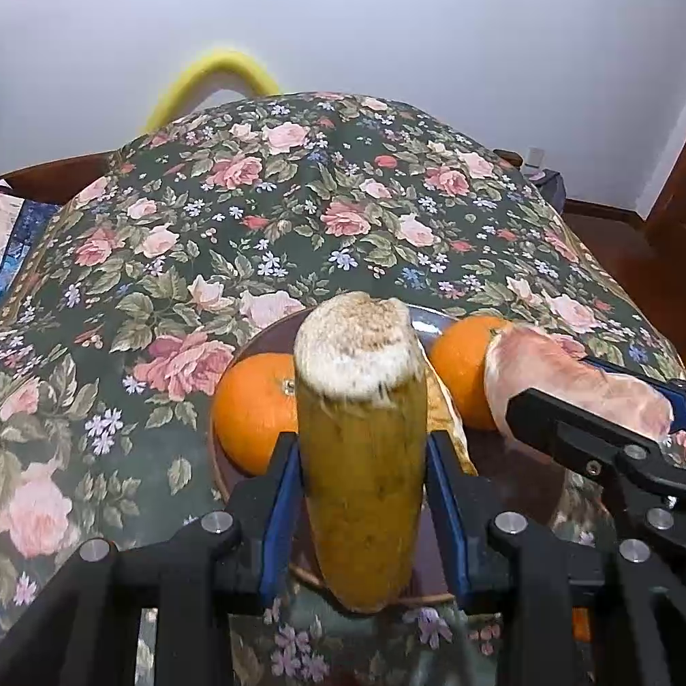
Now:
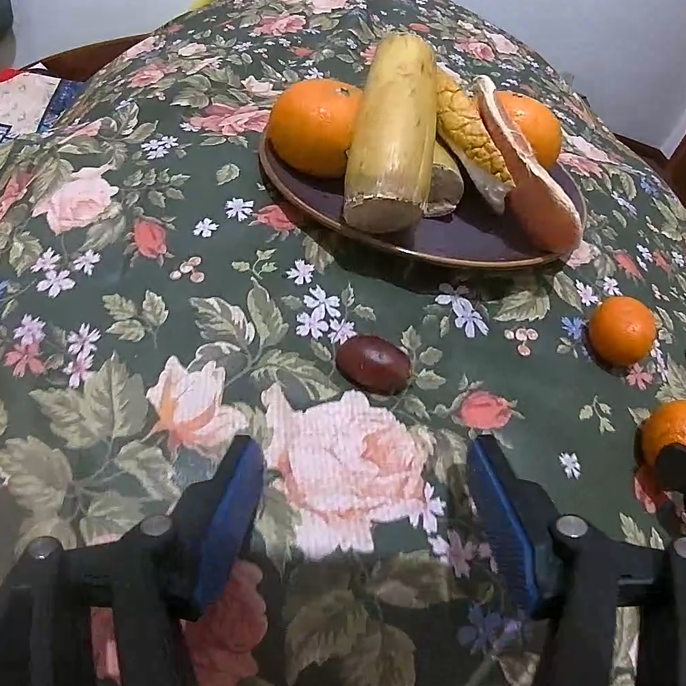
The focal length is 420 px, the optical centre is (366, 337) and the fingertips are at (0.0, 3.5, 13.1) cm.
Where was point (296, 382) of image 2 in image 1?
out of view
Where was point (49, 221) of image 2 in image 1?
[14, 542]
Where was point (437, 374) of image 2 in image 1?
out of view
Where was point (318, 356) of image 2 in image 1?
out of view
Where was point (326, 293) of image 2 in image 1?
[295, 630]
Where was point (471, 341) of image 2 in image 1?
[435, 651]
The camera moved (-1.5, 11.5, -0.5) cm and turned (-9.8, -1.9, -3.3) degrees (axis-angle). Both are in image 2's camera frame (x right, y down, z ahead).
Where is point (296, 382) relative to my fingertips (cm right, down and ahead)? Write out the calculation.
Match in image 1: out of view, so can't triangulate
Estimated depth ≈ 14.5 cm
Right of the camera = (x − centre x) × depth ÷ focal length = (296 − 366) × 14.5 ÷ 420 = -2.4 cm
Down from the camera = (y − centre y) × depth ÷ focal length = (382 − 337) × 14.5 ÷ 420 = 1.6 cm
From the fingertips = (right, down, depth) − fingertips = (-2.4, 1.6, 14.5) − (0.0, 3.5, 13.1) = (-2.4, -1.9, 1.4) cm
Would the fingertips close on that exact spot? no
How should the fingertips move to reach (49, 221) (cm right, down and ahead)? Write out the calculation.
Match in image 1: (14, 542)
Lens distortion: too large to triangulate
Estimated depth ≈ 14.8 cm
Right of the camera ≈ -14.7 cm
Down from the camera ≈ -5.4 cm
From the fingertips = (right, down, depth) − fingertips = (-14.7, -5.4, 14.8) − (0.0, 3.5, 13.1) = (-14.7, -8.9, 1.7) cm
Would the fingertips close on that exact spot? no
